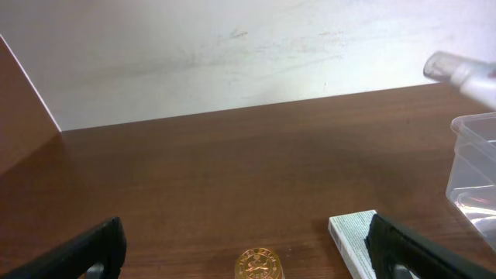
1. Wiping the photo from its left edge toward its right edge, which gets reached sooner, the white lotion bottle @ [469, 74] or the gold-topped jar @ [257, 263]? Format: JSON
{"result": "the gold-topped jar"}
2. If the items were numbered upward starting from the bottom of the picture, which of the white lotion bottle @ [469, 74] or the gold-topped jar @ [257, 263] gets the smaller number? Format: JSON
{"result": "the gold-topped jar"}
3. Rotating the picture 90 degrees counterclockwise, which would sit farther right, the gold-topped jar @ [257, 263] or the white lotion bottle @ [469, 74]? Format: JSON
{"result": "the gold-topped jar"}
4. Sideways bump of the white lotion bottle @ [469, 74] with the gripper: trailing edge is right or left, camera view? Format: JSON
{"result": "left"}
